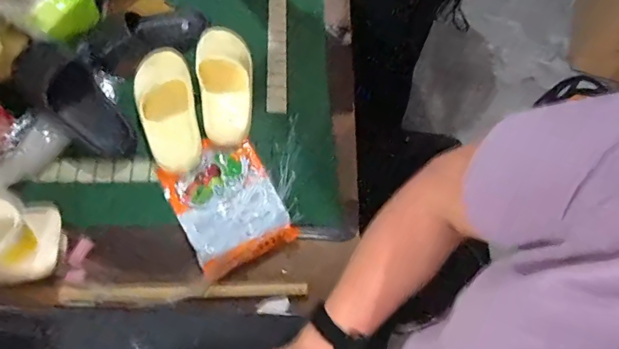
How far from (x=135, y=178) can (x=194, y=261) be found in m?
0.195

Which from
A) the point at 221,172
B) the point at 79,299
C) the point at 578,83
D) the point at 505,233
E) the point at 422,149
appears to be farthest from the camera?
the point at 422,149

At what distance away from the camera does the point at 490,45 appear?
1915 mm

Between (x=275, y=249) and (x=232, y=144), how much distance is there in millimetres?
219

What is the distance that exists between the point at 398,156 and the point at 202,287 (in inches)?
24.61

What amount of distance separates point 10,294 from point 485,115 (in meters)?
1.698

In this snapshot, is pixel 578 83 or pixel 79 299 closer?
pixel 79 299

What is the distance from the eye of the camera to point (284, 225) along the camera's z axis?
73.8 centimetres

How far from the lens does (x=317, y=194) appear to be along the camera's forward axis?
2.538 ft

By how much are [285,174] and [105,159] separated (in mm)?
320

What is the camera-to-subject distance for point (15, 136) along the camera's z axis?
72.7 centimetres

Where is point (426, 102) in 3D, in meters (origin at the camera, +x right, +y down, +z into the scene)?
(0.488, -0.302, 1.833)

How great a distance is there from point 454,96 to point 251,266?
4.636ft

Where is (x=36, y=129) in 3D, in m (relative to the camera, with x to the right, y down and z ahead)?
(-0.458, -0.076, 0.735)

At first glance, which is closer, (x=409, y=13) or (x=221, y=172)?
(x=221, y=172)

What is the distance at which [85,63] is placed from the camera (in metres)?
0.815

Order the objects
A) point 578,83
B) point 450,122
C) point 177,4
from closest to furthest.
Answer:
point 578,83 < point 177,4 < point 450,122

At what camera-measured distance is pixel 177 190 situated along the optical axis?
0.756 meters

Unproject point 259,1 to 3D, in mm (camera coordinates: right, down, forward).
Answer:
(-115, -397, 1007)

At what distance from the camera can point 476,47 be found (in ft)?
6.307

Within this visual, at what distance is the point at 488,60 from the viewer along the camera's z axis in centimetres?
189.3

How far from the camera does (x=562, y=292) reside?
22.8 cm

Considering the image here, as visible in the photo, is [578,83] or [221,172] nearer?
[221,172]
